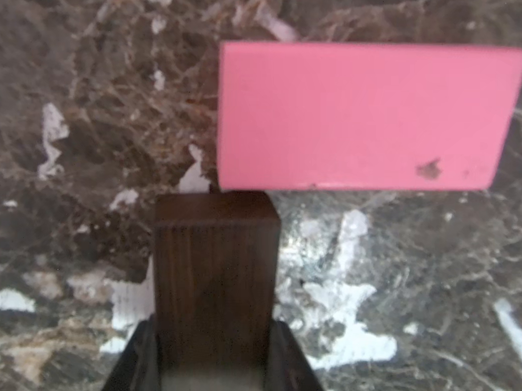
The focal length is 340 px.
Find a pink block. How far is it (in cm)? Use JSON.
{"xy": [336, 115], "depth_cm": 6.0}
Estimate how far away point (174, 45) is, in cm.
7.0
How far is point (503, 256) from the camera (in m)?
0.089
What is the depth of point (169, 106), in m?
0.074
